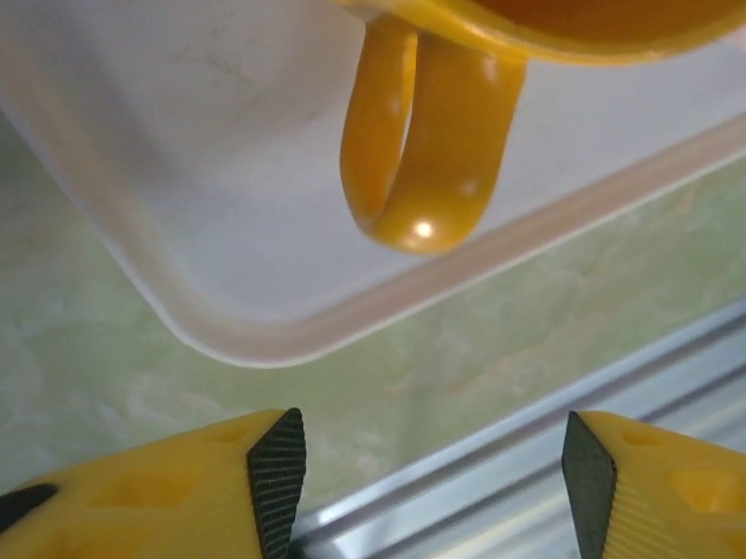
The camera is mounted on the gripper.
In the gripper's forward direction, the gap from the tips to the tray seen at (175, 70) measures 0.068 metres.
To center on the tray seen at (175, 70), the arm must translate left.
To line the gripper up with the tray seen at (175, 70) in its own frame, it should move 0.067 metres to the left and 0.045 metres up.
